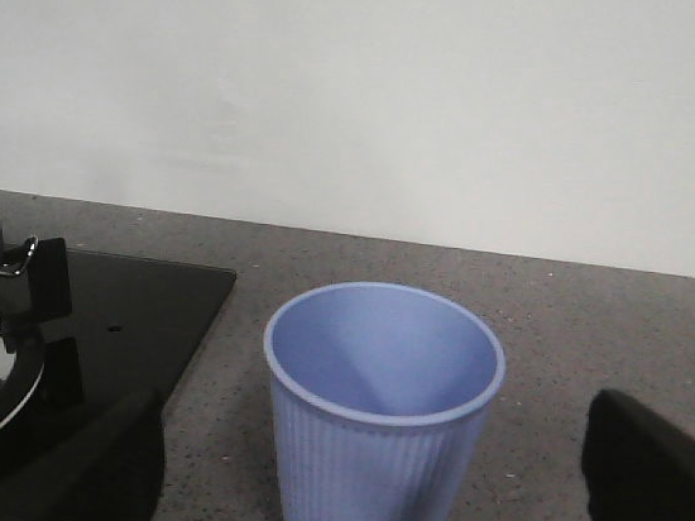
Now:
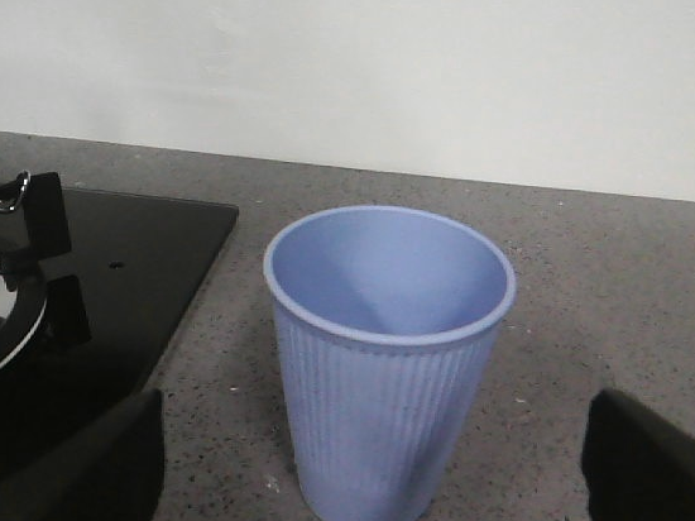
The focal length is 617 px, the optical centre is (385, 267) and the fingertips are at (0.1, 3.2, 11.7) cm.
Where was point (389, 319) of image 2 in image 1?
[382, 397]
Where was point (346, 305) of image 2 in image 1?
[341, 382]
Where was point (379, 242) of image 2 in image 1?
[374, 318]
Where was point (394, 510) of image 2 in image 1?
out of view
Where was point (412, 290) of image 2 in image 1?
[405, 368]
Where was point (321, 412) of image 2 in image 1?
[314, 489]
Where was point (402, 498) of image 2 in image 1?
out of view
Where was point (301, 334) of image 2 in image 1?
[297, 411]
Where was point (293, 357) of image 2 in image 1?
[289, 432]
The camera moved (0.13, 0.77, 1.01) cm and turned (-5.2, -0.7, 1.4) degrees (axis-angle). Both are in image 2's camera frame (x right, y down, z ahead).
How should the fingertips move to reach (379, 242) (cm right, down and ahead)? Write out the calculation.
Match in image 1: (374, 318)
Lens distortion: small
With the camera's turn undone = (374, 318) rotated by (5.2, 0.7, -1.4) degrees = (382, 262)
Disparity in y = 262 - 242 = 20 px
Pixels from centre = 262 - 267 = -5 px
Depth = (focal length × move down - pixels from centre × move ahead) / disparity = (617 × 0.77 - (-5) × 1.01) / 20 = (475.09 - (-5.05)) / 20 = 480.14 / 20 = 24.0 cm
Right of the camera = (x - centre x) × depth / focal length = (379 - 385) × 24.0 / 617 = -0.2 cm
Down from the camera = (y - centre y) × depth / focal length = (242 - 267) × 24.0 / 617 = -1.0 cm
Offset = (right, down, depth) - fingertips = (-0.2, -1.0, 24.0) - (0.1, 3.2, 11.7) = (-0.3, -4.2, 12.3) cm
Between the fingers? no
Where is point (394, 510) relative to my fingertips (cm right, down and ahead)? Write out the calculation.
Match in image 1: out of view, so can't triangulate
Estimated depth ≈ 22.9 cm
Right of the camera = (x - centre x) × depth / focal length = (394 - 385) × 22.9 / 617 = 0.3 cm
Down from the camera = (y - centre y) × depth / focal length = (510 - 267) × 22.9 / 617 = 9.0 cm
Offset = (right, down, depth) - fingertips = (0.3, 9.0, 22.9) - (0.1, 3.2, 11.7) = (0.2, 5.8, 11.2) cm
Between the fingers? no
